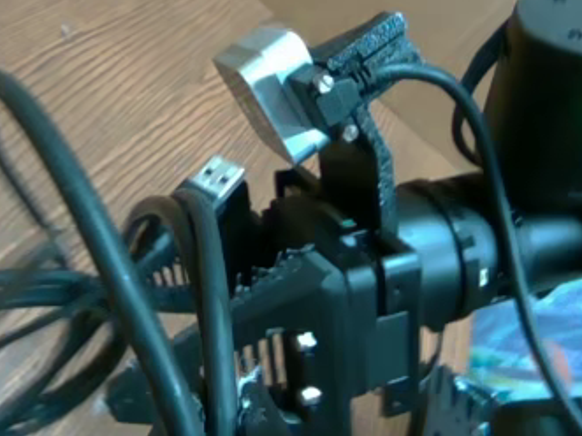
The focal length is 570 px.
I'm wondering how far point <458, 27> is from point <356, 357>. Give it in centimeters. 72.6 cm
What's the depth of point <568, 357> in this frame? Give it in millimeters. 1036 mm
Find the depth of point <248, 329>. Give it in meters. 0.177 m
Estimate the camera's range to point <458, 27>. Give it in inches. 31.9 in
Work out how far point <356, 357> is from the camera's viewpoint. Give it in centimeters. 18.7 cm
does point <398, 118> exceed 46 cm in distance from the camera Yes
